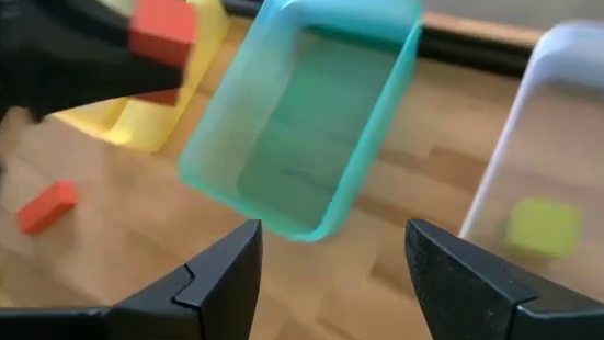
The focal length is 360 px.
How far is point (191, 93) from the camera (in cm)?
37.5
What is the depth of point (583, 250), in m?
0.229
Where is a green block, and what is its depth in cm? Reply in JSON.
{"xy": [544, 226], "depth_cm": 21.1}
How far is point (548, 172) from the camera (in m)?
0.247
